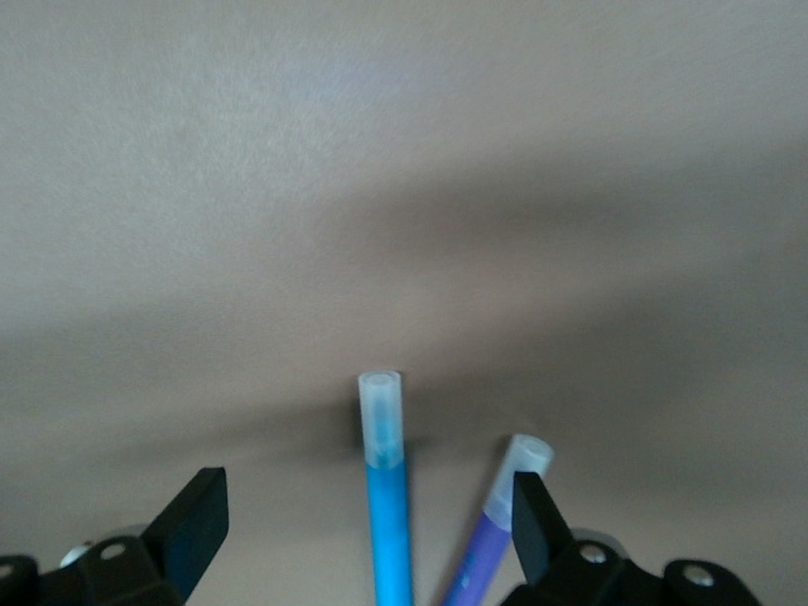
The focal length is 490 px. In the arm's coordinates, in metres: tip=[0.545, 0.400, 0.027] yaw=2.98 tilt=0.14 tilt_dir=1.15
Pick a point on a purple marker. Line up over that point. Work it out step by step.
Purple marker: at (495, 543)
Going straight down, the gripper lands at: (380, 447)
Gap right in the image: about 0.046 m
Gap up in the image: about -0.045 m
Image right, in the arm's axes = (cos(yaw), sin(yaw)) = (cos(2.98), sin(2.98)) = (-0.987, 0.161)
Image up, in the arm's axes = (-sin(yaw), cos(yaw)) = (-0.161, -0.987)
Move = gap right * image right + gap up * image up = 0.046 * (-0.987, 0.161) + (-0.045) * (-0.161, -0.987) = (-0.038, 0.052) m
New position = tip + move = (0.545, 0.400) + (-0.038, 0.052) = (0.507, 0.452) m
Distance to move = sqrt((-0.038)^2 + 0.052^2) = 0.064 m
Lined up to begin with (within 0.02 m)? 0.064 >= 0.02, so no
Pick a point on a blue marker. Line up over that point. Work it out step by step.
Blue marker: at (386, 503)
Going straight down, the gripper lands at: (380, 447)
Gap right in the image: about 0.002 m
Gap up in the image: about -0.025 m
Image right, in the arm's axes = (cos(yaw), sin(yaw)) = (cos(2.98), sin(2.98)) = (-0.987, 0.161)
Image up, in the arm's axes = (-sin(yaw), cos(yaw)) = (-0.161, -0.987)
Move = gap right * image right + gap up * image up = 0.002 * (-0.987, 0.161) + (-0.025) * (-0.161, -0.987) = (0.002, 0.025) m
New position = tip + move = (0.545, 0.400) + (0.002, 0.025) = (0.547, 0.425) m
Distance to move = sqrt(0.002^2 + 0.025^2) = 0.025 m
Lined up to begin with (within 0.02 m)? 0.025 >= 0.02, so no
